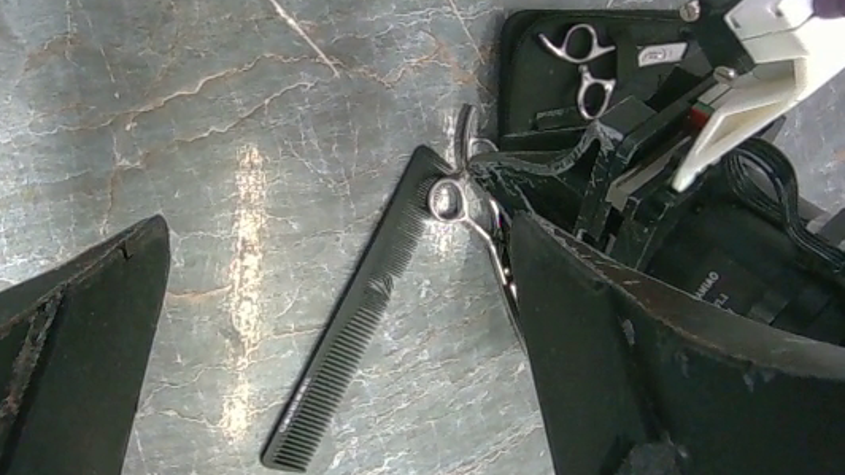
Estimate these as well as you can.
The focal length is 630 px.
The length of the long comb is what, in inches?
Around 7 inches
how far between the scissors at (x=448, y=202) and the long comb at (x=302, y=421)
I need it in inches.
Around 5 inches
